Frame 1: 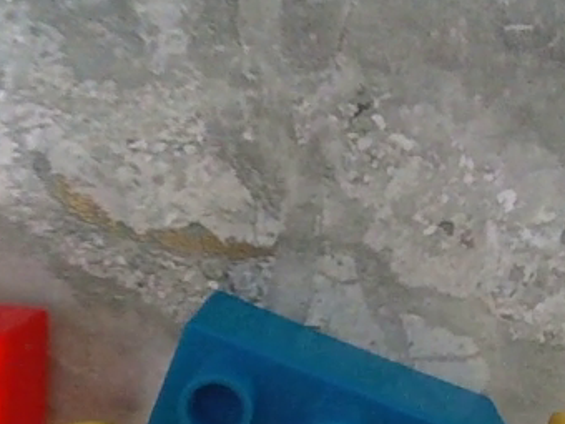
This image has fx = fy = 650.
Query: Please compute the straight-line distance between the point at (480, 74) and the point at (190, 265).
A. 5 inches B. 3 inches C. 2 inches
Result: C
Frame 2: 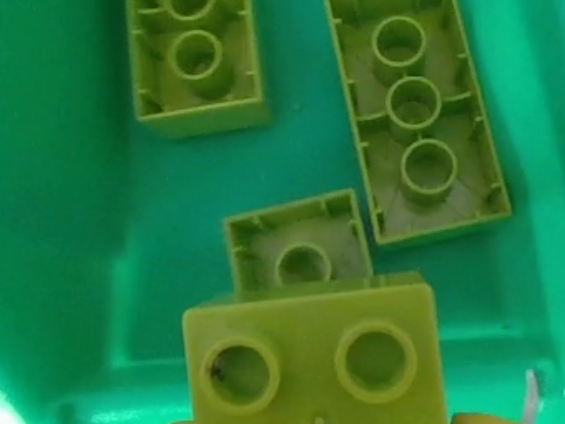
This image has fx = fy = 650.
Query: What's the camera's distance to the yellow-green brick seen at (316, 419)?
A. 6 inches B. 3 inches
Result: B
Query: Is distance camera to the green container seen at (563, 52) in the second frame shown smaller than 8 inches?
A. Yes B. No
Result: A
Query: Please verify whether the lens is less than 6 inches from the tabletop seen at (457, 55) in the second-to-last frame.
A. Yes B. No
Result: A
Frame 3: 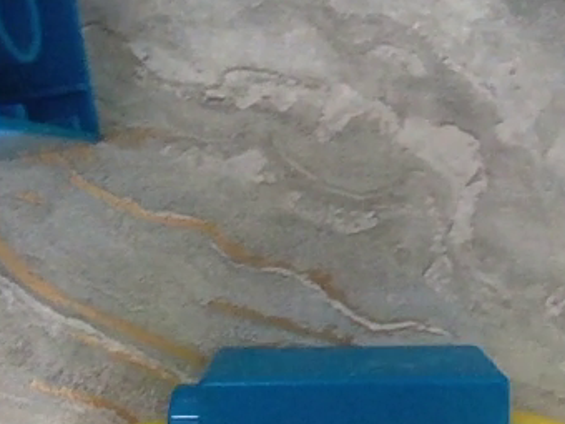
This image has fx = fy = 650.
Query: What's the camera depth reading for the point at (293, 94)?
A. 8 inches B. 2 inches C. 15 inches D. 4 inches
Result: D
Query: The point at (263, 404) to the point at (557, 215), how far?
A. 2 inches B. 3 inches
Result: A
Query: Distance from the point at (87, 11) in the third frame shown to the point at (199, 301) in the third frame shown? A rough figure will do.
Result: 2 inches
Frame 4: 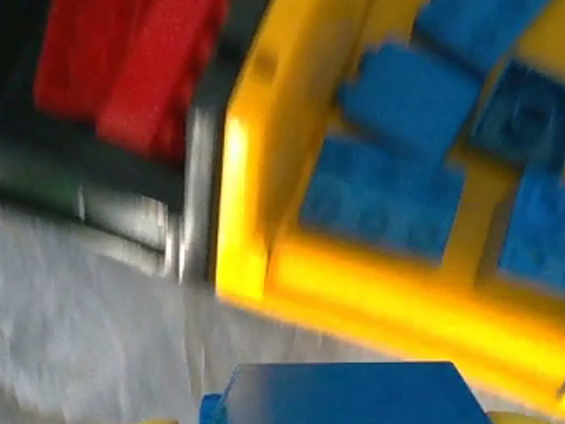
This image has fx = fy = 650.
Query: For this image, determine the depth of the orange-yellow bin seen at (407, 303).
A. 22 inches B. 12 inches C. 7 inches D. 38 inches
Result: C
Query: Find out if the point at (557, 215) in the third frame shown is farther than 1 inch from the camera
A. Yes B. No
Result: A
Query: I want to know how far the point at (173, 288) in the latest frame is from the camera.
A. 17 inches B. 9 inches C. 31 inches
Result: B
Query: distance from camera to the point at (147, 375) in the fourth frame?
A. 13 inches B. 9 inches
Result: B
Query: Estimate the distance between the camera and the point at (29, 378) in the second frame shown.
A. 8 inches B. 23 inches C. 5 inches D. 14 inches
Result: C
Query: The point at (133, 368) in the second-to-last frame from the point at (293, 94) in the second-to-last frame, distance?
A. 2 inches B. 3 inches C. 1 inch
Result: A
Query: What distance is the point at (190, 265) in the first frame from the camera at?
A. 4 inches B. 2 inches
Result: A
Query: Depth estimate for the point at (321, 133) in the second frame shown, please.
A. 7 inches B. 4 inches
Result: A
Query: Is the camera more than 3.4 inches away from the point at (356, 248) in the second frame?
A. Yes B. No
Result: A
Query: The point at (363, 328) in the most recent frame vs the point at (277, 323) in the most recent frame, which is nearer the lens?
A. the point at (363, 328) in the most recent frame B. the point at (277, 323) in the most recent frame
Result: A
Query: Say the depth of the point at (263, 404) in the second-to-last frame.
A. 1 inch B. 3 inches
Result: B
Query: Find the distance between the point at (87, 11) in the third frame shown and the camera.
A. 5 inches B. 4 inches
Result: B
